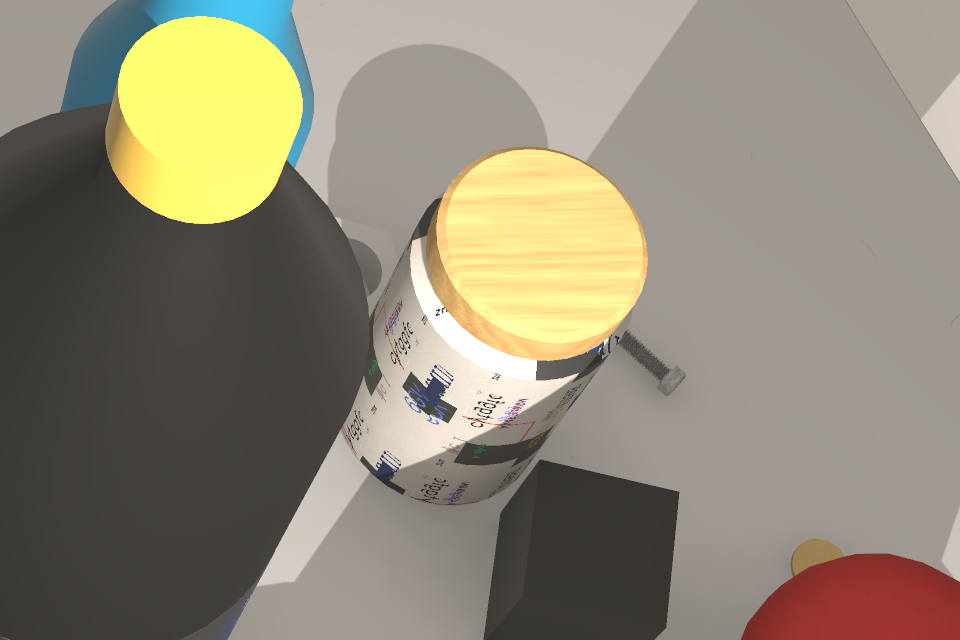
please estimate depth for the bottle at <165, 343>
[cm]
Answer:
42.1 cm
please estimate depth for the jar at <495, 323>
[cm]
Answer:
61.9 cm
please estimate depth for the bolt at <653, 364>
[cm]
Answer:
75.2 cm
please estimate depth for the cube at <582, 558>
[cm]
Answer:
67.8 cm
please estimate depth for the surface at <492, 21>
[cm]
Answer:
79.9 cm
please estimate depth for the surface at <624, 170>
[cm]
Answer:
78.8 cm
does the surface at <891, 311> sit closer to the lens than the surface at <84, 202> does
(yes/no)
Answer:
No
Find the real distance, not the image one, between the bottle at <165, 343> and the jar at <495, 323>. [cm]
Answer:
20.6 cm
